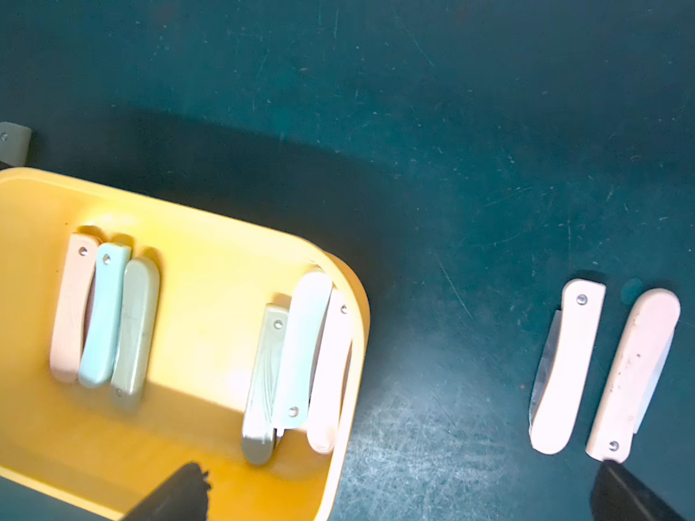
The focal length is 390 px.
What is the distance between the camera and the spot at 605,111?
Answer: approx. 21.9 centimeters
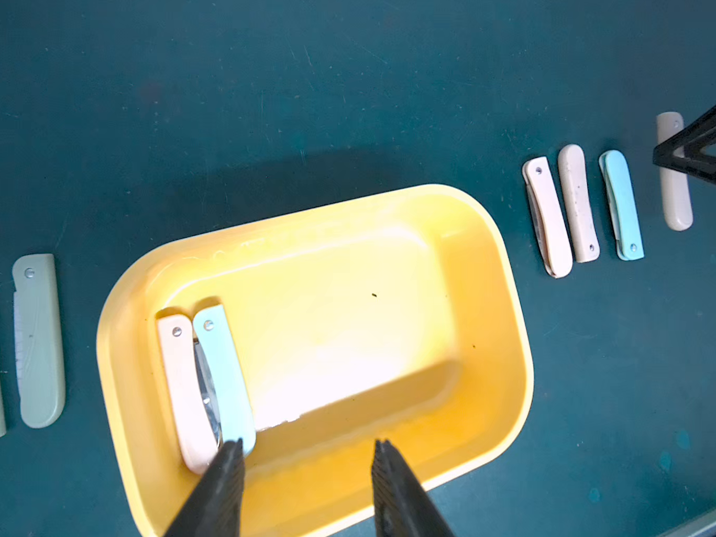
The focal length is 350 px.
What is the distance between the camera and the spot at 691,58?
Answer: approx. 40.9 centimeters
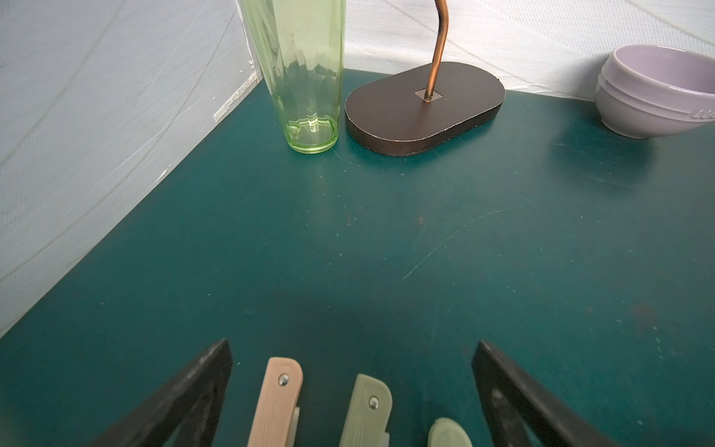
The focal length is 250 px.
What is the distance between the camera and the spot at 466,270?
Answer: approx. 18.6 centimeters
